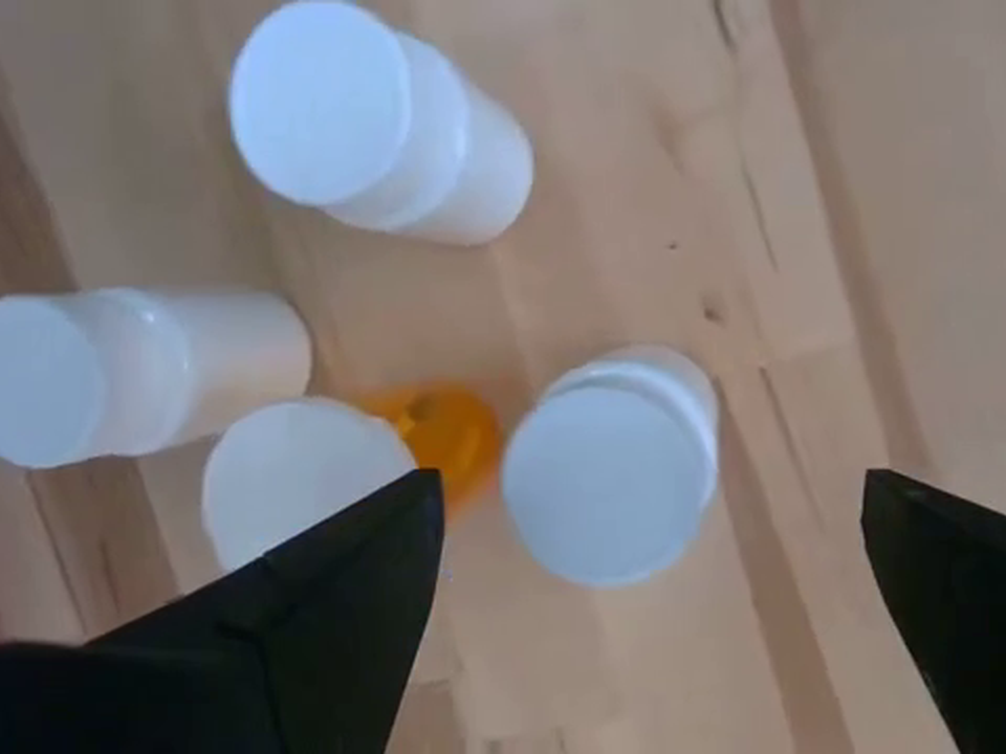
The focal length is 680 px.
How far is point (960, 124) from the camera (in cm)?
16.0
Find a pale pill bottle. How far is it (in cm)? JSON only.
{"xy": [114, 369], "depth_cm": 13.5}
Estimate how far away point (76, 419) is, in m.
0.134
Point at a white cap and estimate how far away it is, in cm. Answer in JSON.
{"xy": [304, 457], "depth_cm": 13.0}
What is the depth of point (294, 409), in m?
0.130
